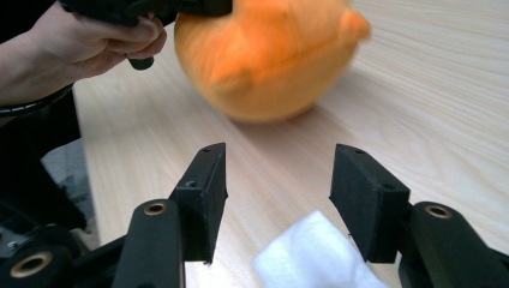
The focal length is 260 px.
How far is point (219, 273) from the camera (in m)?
0.17
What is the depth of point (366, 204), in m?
0.07
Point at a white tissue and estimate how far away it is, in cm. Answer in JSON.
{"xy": [312, 257], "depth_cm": 15.6}
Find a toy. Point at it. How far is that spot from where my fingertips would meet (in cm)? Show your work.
Where the fingertips would meet: pixel (274, 159), depth ≈ 11.2 cm
Toy: pixel (264, 61), depth ≈ 16.1 cm
Forward = object depth - fingertip depth = 16.1 - 11.2 = 4.9 cm
Right of the fingertips ≈ -0.2 cm
Down from the fingertips ≈ -5.7 cm
Distance = sqrt(forward^2 + right^2 + down^2) = sqrt(4.9^2 + (-0.2)^2 + (-5.7)^2) = 7.5 cm
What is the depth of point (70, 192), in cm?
127.3
